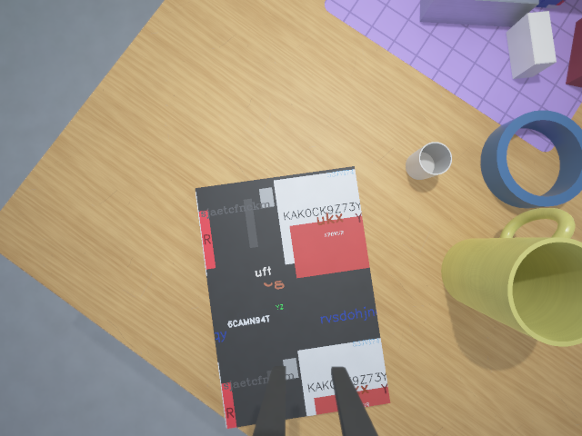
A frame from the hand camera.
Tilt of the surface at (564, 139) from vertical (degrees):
0°
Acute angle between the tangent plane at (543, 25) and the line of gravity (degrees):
90°
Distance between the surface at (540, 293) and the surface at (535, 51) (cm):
23.2 cm
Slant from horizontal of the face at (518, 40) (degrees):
90°
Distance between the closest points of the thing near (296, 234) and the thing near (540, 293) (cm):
7.6 cm
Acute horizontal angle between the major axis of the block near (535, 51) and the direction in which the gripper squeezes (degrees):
83°
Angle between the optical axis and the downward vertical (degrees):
2°
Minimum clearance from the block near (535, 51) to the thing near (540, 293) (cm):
14.5 cm
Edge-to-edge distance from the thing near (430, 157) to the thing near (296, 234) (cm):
5.6 cm
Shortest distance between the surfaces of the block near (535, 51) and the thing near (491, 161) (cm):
4.4 cm
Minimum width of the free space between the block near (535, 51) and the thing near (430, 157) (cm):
12.4 cm
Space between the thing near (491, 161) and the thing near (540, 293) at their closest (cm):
1.7 cm
